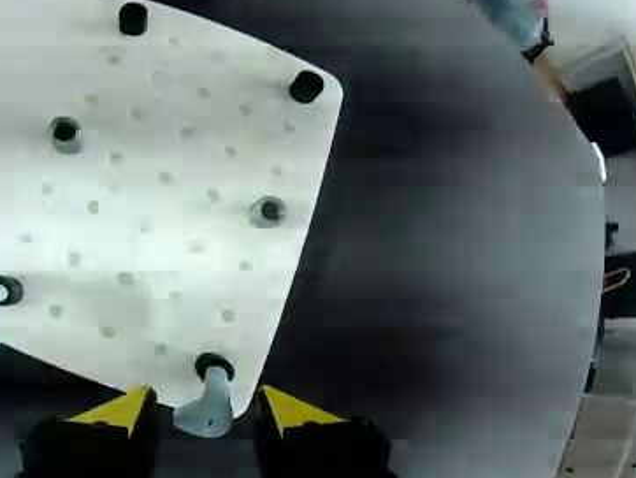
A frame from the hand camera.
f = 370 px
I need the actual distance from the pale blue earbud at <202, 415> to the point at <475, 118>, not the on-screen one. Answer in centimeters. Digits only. 23.6
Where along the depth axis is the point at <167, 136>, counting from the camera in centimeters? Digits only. 13.0
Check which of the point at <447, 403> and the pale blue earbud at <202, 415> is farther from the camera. point at <447, 403>
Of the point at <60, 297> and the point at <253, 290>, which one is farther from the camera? point at <253, 290>
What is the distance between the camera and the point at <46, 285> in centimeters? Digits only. 10.3
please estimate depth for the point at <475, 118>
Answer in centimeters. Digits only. 22.9
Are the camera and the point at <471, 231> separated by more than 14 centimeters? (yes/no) Yes
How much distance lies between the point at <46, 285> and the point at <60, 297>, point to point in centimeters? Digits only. 0.7
